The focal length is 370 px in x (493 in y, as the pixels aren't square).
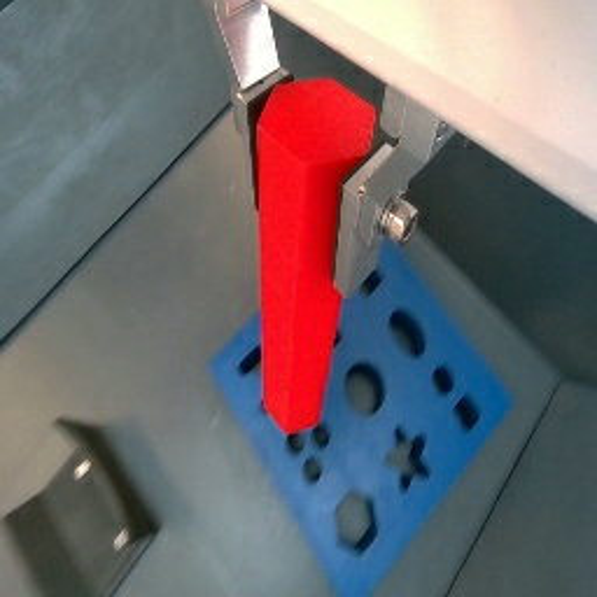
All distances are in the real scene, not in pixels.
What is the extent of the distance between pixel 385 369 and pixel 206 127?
1.185ft

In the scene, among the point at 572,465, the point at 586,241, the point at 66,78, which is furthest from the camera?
the point at 66,78

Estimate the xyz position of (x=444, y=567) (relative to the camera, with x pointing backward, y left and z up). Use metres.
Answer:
(-0.379, -0.160, -0.213)

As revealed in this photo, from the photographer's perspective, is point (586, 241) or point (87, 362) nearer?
point (586, 241)

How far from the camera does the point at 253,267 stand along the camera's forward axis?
1.549 ft

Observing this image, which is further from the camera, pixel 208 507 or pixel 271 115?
pixel 208 507

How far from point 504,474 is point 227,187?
0.430 metres

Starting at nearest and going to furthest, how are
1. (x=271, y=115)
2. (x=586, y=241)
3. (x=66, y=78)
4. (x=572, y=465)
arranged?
1. (x=271, y=115)
2. (x=586, y=241)
3. (x=572, y=465)
4. (x=66, y=78)

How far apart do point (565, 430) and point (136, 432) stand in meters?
0.477

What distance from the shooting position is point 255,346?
0.395 m

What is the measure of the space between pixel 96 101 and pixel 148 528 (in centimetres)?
38.7

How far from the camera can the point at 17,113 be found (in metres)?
0.422

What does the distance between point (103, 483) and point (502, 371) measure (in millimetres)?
448

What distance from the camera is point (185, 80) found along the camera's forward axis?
1.647 ft

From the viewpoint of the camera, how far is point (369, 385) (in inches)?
16.56

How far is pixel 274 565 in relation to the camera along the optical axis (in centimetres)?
38.6

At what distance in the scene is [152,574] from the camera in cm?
38.8

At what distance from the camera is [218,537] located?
1.295ft

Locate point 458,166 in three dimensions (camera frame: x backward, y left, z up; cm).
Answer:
(-39.9, -18.4, 10.9)

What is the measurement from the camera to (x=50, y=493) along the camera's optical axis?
406 millimetres

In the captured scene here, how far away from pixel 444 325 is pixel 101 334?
0.411 m

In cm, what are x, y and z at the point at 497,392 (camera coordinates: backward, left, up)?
(-37.4, -21.3, -7.3)

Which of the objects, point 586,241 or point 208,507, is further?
point 208,507
